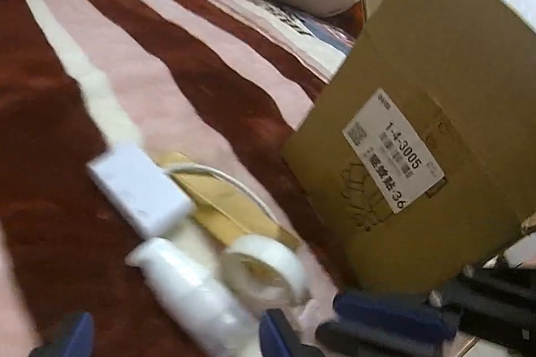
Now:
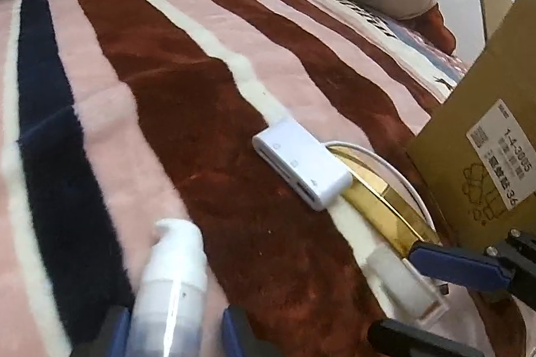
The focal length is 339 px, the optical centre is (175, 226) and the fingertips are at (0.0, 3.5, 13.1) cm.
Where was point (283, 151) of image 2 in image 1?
[114, 181]
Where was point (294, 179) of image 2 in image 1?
[123, 207]
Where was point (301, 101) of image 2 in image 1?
[157, 114]
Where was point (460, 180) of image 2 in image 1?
[339, 184]
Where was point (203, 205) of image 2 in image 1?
[22, 234]
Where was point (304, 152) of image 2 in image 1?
[137, 181]
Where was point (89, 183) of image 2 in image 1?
out of view
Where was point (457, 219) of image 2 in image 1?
[339, 226]
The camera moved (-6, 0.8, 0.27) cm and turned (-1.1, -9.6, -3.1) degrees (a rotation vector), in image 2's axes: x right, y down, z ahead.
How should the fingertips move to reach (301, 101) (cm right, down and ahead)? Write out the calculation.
In image 1: (157, 114)
Lens distortion: too large to triangulate
Depth ≈ 21.6 cm
Right of the camera ≈ 8.9 cm
Down from the camera ≈ -8.8 cm
Offset = (right, down, depth) - fingertips = (8.9, -8.8, 21.6) - (0.0, 3.5, 13.1) = (8.9, -12.3, 8.5) cm
If I closed now, would that point be between the fingertips? no
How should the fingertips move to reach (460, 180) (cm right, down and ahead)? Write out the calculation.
In image 1: (339, 184)
Lens distortion: too large to triangulate
Depth ≈ 16.6 cm
Right of the camera ≈ 19.2 cm
Down from the camera ≈ -3.1 cm
Offset = (right, down, depth) - fingertips = (19.2, -3.1, 16.6) - (0.0, 3.5, 13.1) = (19.2, -6.6, 3.5) cm
If I closed now, would that point be between the fingertips? no
